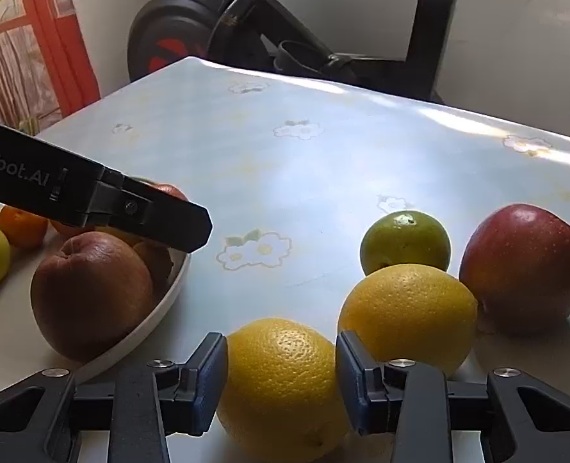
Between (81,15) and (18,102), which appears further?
(81,15)

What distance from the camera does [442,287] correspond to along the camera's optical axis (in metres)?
0.188

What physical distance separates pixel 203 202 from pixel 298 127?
0.432ft

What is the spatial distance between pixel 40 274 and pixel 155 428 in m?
0.173

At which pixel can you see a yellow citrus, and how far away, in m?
[284, 353], 0.171 m

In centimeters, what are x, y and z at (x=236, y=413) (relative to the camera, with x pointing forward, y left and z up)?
(16.6, 1.8, -6.7)

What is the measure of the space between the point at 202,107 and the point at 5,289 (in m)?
0.289

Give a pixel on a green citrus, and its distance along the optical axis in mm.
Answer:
[404,241], 231 mm

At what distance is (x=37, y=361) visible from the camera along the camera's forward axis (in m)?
0.240

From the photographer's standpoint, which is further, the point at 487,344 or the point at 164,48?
the point at 164,48

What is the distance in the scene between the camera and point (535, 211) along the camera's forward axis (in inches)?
8.16

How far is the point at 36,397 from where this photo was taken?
0.077m

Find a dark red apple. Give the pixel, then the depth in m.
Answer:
(92, 295), 0.210 m

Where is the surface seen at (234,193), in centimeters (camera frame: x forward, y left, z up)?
(35.5, 3.8, 2.9)

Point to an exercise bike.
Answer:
[303, 39]

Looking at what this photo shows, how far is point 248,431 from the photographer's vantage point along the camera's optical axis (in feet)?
0.540

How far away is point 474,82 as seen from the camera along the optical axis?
1032 mm

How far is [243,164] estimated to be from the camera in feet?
1.269

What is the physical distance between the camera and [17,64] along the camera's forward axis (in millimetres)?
742

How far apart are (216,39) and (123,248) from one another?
0.837 m

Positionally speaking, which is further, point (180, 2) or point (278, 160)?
point (180, 2)
